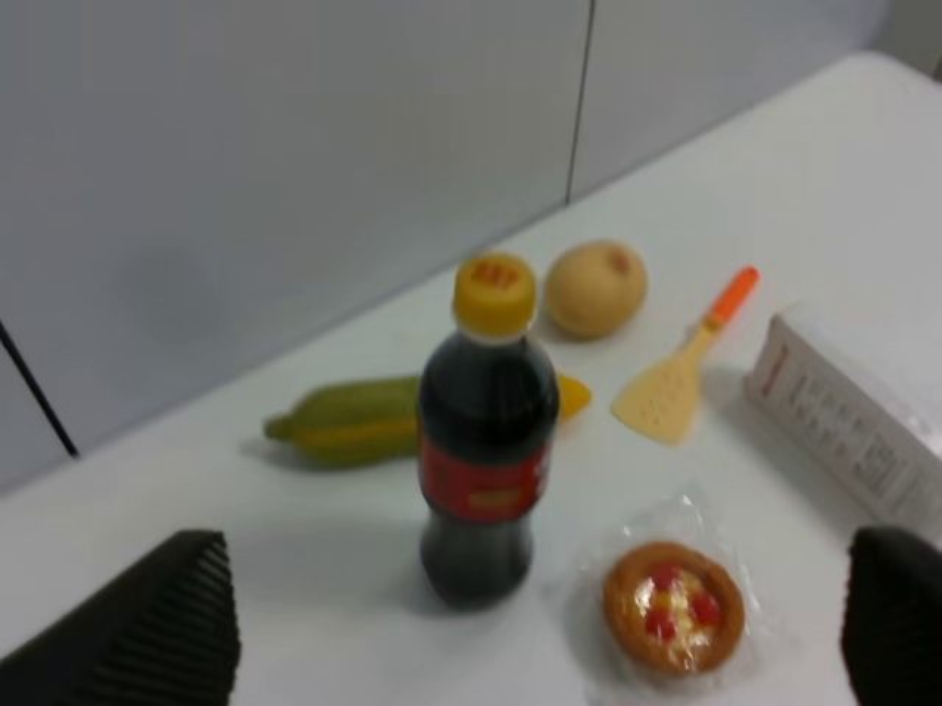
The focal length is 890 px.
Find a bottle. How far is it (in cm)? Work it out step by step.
Location: (489, 393)
Edge pixels: (420, 430), (554, 430)
Span in the image = 554 − 420 = 134 px
Physical span ≈ 5.4 cm
Distance from the camera = focal length × physical span / span in the image = 890 × 5.4 / 134 = 35.9 cm
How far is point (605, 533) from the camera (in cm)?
47.9
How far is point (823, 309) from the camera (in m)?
0.607
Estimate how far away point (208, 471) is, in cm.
48.9
